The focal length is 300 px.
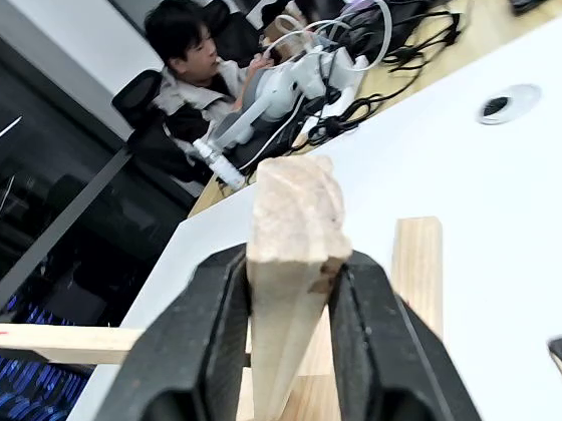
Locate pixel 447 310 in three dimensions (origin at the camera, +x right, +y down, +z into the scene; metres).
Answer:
(0.125, 0.075, 0.221)

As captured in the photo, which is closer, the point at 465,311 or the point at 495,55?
the point at 465,311

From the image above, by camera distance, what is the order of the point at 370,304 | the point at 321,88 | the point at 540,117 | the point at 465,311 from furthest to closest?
1. the point at 321,88
2. the point at 540,117
3. the point at 465,311
4. the point at 370,304

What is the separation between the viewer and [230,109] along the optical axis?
125.9 cm

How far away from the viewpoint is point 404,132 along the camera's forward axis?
409 mm

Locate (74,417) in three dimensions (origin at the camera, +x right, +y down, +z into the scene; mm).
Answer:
(-363, 364, 520)

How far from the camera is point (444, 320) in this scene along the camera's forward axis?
217 mm

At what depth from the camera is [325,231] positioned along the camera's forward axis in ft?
0.24

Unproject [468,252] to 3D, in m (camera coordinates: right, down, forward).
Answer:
(0.152, 0.034, 0.241)

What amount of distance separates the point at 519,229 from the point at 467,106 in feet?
0.64

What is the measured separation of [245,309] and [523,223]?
0.24m

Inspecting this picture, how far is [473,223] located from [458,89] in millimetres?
223

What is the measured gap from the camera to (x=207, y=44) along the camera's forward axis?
3.754 ft

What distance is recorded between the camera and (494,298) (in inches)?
8.10

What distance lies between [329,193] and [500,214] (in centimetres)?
23.3

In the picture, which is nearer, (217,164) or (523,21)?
(523,21)

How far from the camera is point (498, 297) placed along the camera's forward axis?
20.4cm

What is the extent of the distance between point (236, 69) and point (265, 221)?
1390mm

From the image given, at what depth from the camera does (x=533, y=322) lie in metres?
0.18

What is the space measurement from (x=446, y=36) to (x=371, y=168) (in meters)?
0.30

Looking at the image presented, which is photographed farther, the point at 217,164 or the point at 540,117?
the point at 217,164

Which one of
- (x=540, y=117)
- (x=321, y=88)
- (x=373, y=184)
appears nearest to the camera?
(x=540, y=117)

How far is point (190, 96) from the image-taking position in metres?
1.17
